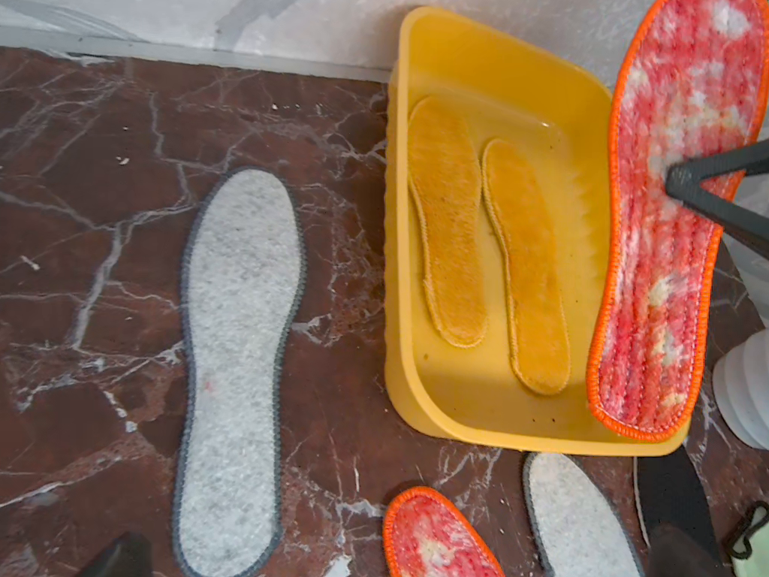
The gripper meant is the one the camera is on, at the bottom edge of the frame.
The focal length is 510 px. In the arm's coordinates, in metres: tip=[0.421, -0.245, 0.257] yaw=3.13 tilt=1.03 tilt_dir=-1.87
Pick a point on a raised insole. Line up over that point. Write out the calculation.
Raised insole: at (668, 306)
Spot straight below the gripper: (227, 564)
Error right in the picture: about 0.184 m
Error up in the picture: about 0.111 m
Picture right, in the arm's axes = (cos(yaw), sin(yaw)) = (cos(3.13), sin(3.13)) = (-1.000, 0.012)
Picture up, in the arm's axes = (-sin(yaw), cos(yaw)) = (-0.012, -1.000)
Move = error right * picture right + error up * picture up = 0.184 * (-1.000, 0.012) + 0.111 * (-0.012, -1.000) = (-0.185, -0.109) m
New position = tip + move = (0.421, -0.245) + (-0.185, -0.109) = (0.236, -0.354) m
Length of the move = sqrt((-0.185)^2 + (-0.109)^2) = 0.215 m
Lined up before the move (within 0.02 m)? 0.215 >= 0.02, so no
